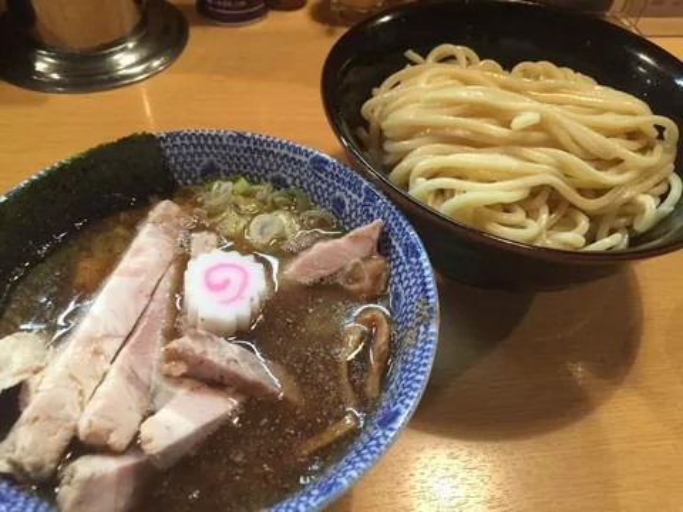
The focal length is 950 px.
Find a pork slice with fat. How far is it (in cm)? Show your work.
Pixel: (94, 346)
Opposite edges: (20, 471), (174, 204)
Apparent span = sqrt((174 - 20)^2 + (471 - 204)^2) = 308 px
Physical span: about 11.5 cm
Depth = focal length * physical span / apparent span = 950 * 11.5 / 308 = 35.5 cm
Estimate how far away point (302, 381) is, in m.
0.367
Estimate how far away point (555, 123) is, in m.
0.442
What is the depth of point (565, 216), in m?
0.439
